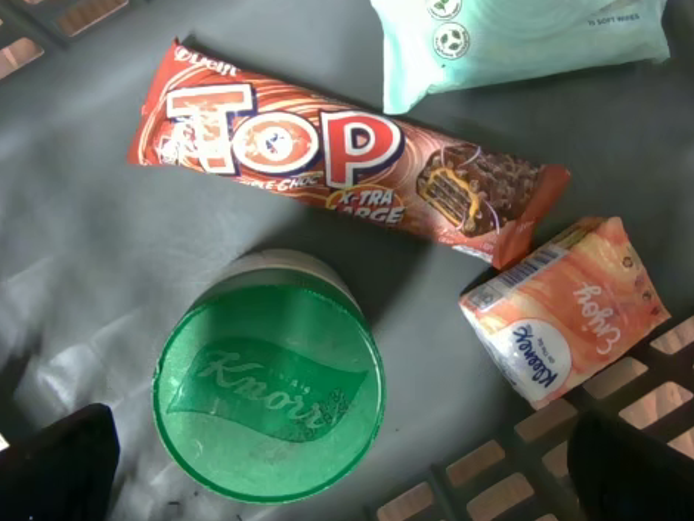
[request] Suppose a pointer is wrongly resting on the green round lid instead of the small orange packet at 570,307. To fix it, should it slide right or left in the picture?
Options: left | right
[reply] right
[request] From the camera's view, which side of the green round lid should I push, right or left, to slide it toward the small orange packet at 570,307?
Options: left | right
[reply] left
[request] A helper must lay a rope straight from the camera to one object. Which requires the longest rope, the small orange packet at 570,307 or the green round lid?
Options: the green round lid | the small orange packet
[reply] the small orange packet
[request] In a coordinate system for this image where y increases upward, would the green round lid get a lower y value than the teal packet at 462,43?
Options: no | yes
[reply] yes
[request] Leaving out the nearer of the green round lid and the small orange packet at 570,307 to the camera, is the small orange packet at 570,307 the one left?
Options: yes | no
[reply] yes
